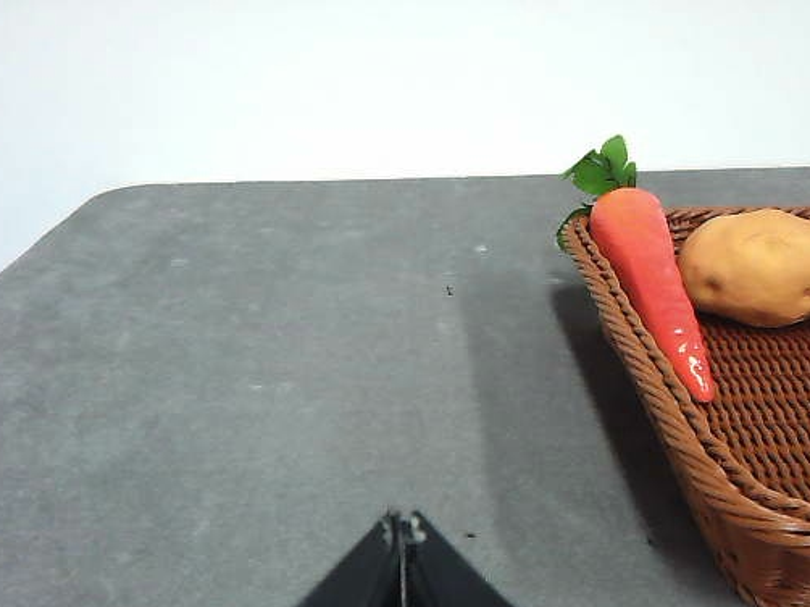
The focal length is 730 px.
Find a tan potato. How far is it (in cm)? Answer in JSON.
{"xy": [762, 267], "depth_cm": 40.0}
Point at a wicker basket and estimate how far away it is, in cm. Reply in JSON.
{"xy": [789, 467], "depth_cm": 31.9}
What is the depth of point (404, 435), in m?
0.365
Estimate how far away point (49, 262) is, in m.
0.587
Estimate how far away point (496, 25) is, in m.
0.695
